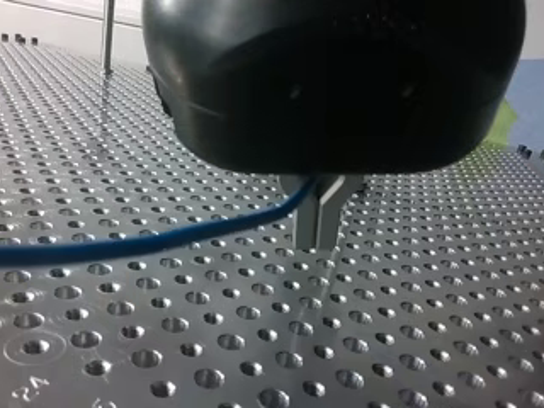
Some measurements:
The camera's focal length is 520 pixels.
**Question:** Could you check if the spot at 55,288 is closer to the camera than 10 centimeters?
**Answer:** No

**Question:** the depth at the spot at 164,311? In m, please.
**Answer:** 0.178 meters

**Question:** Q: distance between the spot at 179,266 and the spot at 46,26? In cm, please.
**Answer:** 130.7 centimeters

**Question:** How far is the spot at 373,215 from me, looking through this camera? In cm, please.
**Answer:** 31.9 centimeters

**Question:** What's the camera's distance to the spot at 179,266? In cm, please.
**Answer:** 21.1 centimeters

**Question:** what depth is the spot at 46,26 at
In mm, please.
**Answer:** 1313 millimeters

